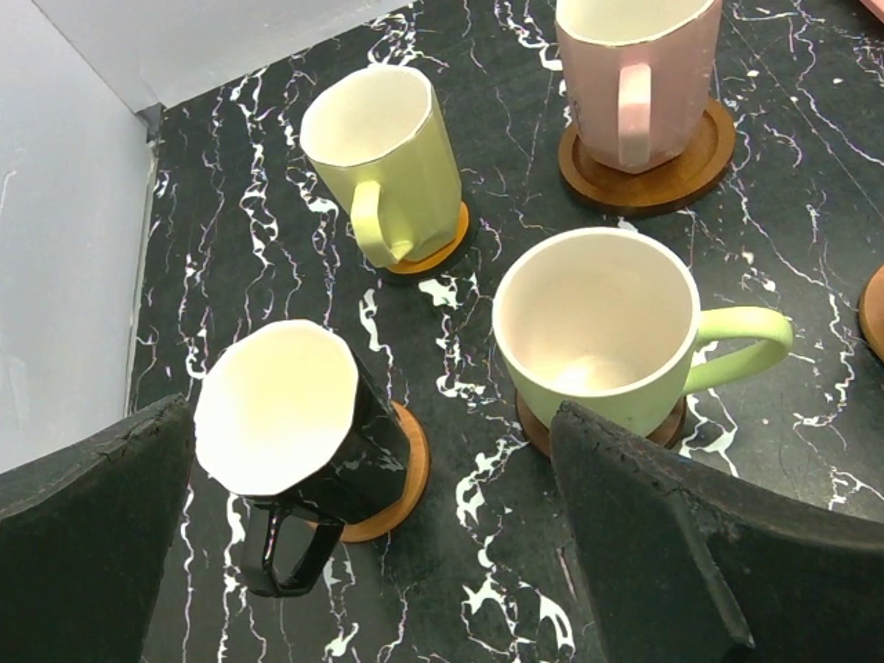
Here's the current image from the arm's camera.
When swapping the yellow-green cup seen at [376, 145] and the pink cup seen at [637, 44], which object travels toward the right of the frame: the pink cup seen at [637, 44] or the yellow-green cup seen at [376, 145]? -> The yellow-green cup
If you traced a finger across the picture starting from its left side, would it hit the pink cup seen at [637, 44] after the yellow-green cup seen at [376, 145]? -> Yes
